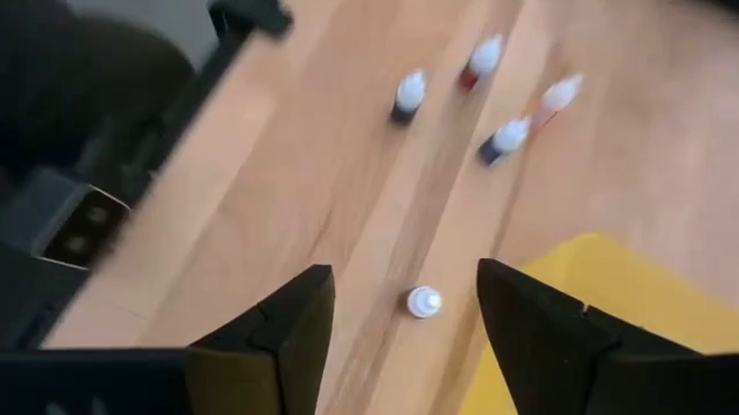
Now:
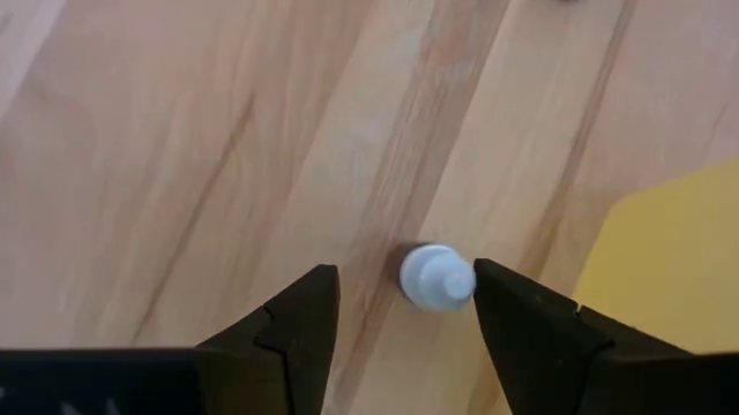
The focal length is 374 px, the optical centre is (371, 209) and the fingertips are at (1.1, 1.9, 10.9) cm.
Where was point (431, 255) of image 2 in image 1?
[422, 290]
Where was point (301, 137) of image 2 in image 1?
[354, 236]
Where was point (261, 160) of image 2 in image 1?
[333, 247]
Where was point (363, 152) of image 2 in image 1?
[384, 243]
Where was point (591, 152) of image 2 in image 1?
[506, 243]
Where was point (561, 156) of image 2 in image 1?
[490, 244]
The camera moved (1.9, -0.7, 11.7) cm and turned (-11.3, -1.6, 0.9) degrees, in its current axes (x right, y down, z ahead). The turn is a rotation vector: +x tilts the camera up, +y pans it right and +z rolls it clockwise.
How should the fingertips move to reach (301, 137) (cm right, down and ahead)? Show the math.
Match in image 1: (354, 236)
Lens distortion: small
Corrected for the turn = (354, 236) rotated by (11.3, 1.6, -0.9) degrees = (364, 162)
Parallax in x = 364 - 301 = 63 px
Pixels from centre = 364 - 371 = -7 px
Depth = (focal length · move right - pixels from centre · move ahead) / parallax = (374 · 1.9 - (-7) · 11.7) / 63 = (710.6 - (-81.9)) / 63 = 792.5 / 63 = 12.6 cm
Right of the camera = (x - centre x) · depth / focal length = (301 - 371) · 12.6 / 374 = -2.4 cm
Down from the camera = (y - centre y) · depth / focal length = (137 - 209) · 12.6 / 374 = -2.4 cm
From the fingertips = (right, down, depth) - fingertips = (-2.4, -2.4, 12.6) - (1.1, 1.9, 10.9) = (-3.5, -4.3, 1.7) cm
Between the fingers? no
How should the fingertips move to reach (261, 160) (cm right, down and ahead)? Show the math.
Match in image 1: (333, 247)
Lens distortion: small
Corrected for the turn = (333, 247) rotated by (11.3, 1.6, -0.9) degrees = (344, 174)
Parallax in x = 344 - 261 = 83 px
Pixels from centre = 344 - 371 = -27 px
Depth = (focal length · move right - pixels from centre · move ahead) / parallax = (374 · 1.9 - (-27) · 11.7) / 83 = (710.6 - (-315.9)) / 83 = 1026.5 / 83 = 12.4 cm
Right of the camera = (x - centre x) · depth / focal length = (261 - 371) · 12.4 / 374 = -3.6 cm
Down from the camera = (y - centre y) · depth / focal length = (160 - 209) · 12.4 / 374 = -1.6 cm
From the fingertips = (right, down, depth) - fingertips = (-3.6, -1.6, 12.4) - (1.1, 1.9, 10.9) = (-4.7, -3.5, 1.5) cm
Between the fingers? no
